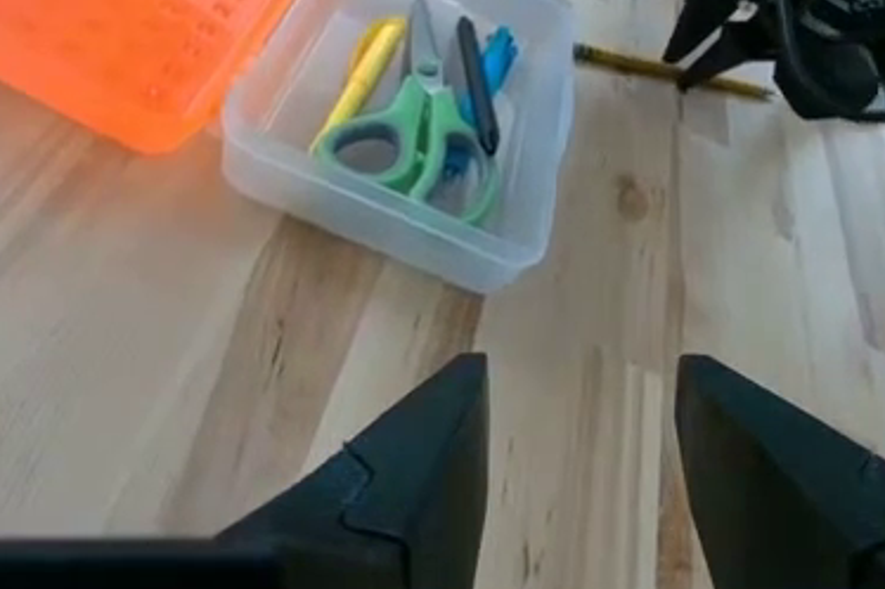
Is the x-value of the pencil at column 595, row 55 larger than that of the yellow pen at column 384, row 34 in the image? -> yes
Which way do you tap the yellow pen at column 384, row 34, left or right in this view, to close the gap between it and the pencil at column 595, row 55? -> right
